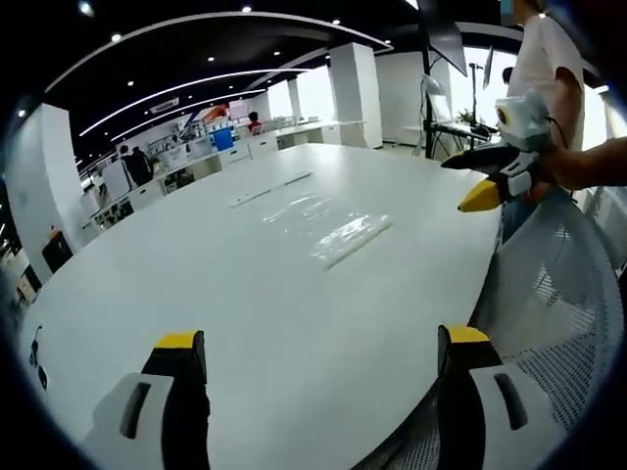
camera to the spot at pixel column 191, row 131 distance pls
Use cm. 406
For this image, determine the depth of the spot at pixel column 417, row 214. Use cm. 40
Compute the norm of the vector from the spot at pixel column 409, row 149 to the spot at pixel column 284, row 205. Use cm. 406
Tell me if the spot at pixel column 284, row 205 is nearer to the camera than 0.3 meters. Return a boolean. false
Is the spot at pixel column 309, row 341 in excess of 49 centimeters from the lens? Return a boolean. false
